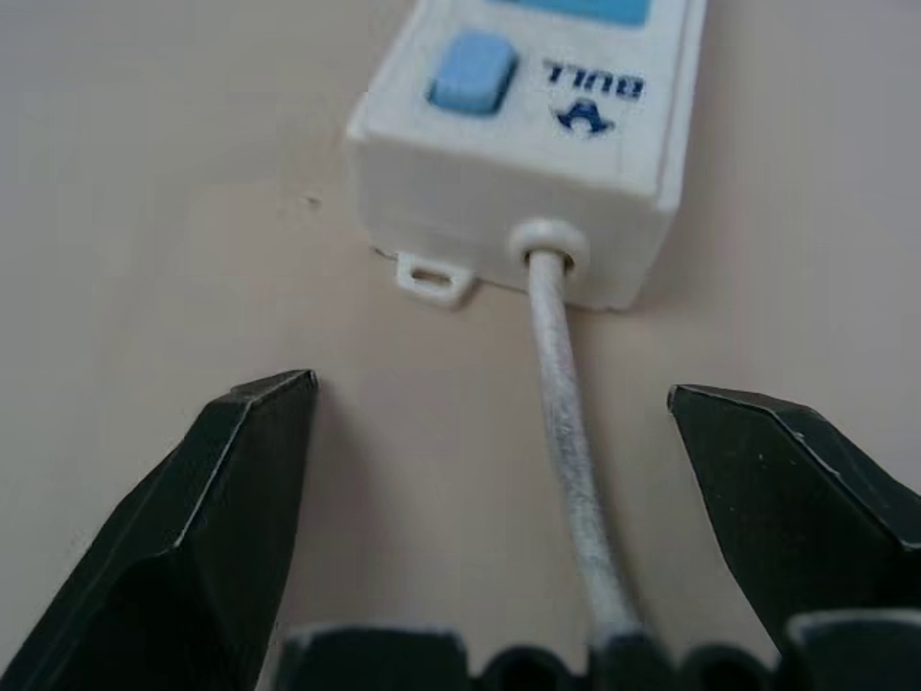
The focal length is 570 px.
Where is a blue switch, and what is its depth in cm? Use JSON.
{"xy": [475, 72], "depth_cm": 10.8}
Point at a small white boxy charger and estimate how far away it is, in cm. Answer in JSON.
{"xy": [515, 137], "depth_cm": 10.3}
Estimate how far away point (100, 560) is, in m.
0.057
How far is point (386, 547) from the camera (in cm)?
9.9
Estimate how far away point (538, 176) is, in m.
0.101
